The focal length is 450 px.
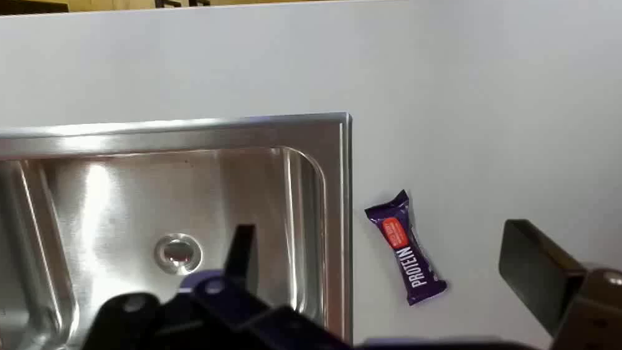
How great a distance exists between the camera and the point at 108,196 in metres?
0.614

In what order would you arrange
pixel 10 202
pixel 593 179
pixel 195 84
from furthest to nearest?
pixel 10 202 → pixel 593 179 → pixel 195 84

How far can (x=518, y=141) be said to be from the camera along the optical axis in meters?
0.510

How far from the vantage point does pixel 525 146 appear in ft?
1.681

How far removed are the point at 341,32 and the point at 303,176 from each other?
0.186 metres

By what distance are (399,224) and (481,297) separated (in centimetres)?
16.0

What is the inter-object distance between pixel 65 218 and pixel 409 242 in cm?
46.7

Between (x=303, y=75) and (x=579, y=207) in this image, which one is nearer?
(x=303, y=75)

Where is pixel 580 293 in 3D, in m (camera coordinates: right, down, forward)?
(0.062, 0.027, 0.106)

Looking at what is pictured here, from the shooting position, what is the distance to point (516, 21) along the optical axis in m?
0.473

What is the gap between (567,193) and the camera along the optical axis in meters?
0.532

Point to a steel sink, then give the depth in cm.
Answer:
[337,218], 52.7 cm

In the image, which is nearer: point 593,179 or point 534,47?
point 534,47

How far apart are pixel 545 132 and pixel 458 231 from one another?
0.467 ft

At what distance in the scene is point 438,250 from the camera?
0.546 meters

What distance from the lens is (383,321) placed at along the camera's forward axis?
0.575m

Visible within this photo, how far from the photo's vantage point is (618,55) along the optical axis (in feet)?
1.602

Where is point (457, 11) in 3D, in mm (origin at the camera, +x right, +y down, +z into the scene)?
(146, -164, 468)
